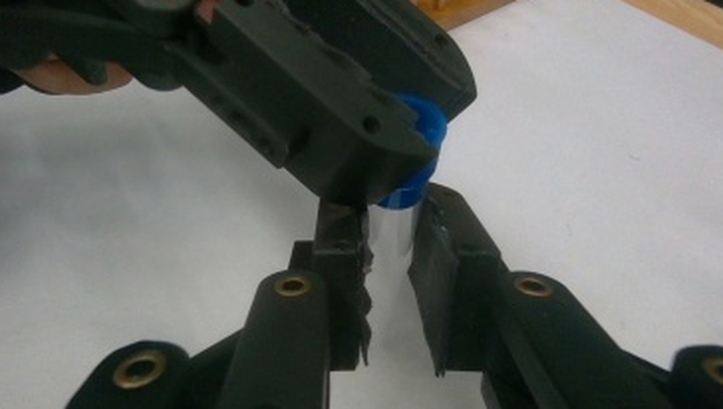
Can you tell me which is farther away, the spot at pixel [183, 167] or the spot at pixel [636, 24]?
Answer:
spot at pixel [636, 24]
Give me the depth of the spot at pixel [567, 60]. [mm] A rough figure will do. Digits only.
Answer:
323
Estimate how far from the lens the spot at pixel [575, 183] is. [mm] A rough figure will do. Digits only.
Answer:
260
